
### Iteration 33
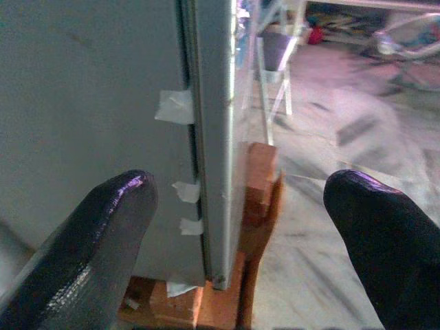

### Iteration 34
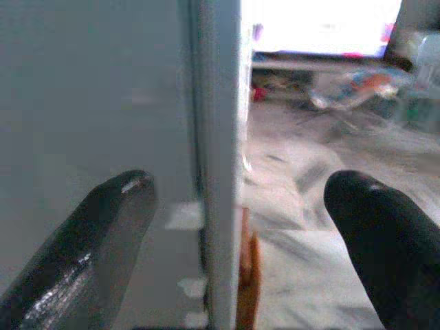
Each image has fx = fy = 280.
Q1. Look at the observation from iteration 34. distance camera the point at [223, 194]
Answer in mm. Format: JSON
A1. {"estimate_mm": 268}

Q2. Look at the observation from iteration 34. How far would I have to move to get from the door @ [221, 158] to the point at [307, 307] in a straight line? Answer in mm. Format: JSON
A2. {"estimate_mm": 847}

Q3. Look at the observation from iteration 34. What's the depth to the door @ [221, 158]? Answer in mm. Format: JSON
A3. {"estimate_mm": 244}

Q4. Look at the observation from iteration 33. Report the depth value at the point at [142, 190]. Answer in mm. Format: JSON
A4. {"estimate_mm": 88}

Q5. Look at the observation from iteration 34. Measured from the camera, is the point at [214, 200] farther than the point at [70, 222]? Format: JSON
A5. {"estimate": true}

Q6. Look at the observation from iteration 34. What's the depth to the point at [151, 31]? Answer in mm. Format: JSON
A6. {"estimate_mm": 184}

